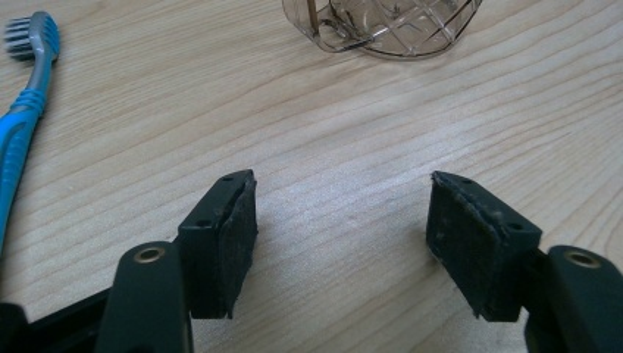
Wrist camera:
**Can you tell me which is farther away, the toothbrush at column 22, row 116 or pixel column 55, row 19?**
pixel column 55, row 19

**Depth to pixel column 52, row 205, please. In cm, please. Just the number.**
11.2

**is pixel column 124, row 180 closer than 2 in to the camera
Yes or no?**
no

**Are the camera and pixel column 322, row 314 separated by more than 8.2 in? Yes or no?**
no

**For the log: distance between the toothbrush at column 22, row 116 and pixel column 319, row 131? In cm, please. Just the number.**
11.3

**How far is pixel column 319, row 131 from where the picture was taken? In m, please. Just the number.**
0.129

